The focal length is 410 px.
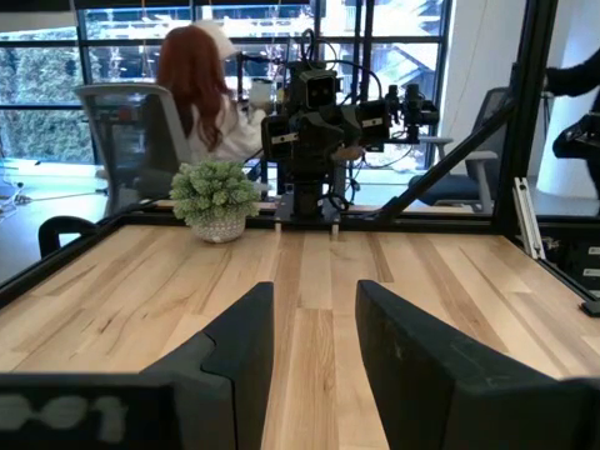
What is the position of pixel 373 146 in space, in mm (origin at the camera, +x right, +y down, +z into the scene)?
(108, -116, 607)

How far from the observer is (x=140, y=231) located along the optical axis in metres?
0.75

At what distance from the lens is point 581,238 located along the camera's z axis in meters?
0.76

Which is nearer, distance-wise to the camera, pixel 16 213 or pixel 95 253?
pixel 95 253

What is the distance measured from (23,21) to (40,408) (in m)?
5.29

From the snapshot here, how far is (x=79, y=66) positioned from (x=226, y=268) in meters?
4.48

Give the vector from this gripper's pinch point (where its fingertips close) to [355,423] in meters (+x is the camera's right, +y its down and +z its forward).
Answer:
(0.039, 0.139, 0.214)

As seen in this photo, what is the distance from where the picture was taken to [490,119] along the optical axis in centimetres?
73.4

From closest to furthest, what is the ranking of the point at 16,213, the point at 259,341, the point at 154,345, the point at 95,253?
the point at 259,341 < the point at 154,345 < the point at 95,253 < the point at 16,213

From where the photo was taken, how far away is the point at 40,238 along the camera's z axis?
682mm

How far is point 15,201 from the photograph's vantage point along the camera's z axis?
3928 mm

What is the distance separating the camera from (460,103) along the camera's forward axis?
3.97 meters

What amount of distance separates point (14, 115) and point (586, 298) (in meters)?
5.33

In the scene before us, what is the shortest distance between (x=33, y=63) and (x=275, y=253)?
4.79m

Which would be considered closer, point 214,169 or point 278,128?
point 278,128

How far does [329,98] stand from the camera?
599mm

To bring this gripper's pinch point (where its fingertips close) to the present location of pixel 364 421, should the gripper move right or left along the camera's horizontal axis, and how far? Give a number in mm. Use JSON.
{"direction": "right", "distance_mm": 47}

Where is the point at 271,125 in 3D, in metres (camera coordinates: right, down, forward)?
(-0.041, -0.141, 0.578)

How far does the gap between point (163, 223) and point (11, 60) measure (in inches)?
184.71

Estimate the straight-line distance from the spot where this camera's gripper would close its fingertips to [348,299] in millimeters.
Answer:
424

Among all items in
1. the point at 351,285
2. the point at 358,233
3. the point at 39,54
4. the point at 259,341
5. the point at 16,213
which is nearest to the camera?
the point at 259,341

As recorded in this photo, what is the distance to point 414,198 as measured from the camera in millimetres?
781

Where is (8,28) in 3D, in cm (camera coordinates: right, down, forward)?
(-301.9, -203.8, 402.6)

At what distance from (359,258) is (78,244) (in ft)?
1.52

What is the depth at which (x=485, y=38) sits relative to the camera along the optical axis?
3806 millimetres

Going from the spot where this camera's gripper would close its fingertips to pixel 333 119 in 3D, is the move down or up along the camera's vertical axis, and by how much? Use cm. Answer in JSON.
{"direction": "up", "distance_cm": 17.2}

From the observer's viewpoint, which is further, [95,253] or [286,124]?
[95,253]
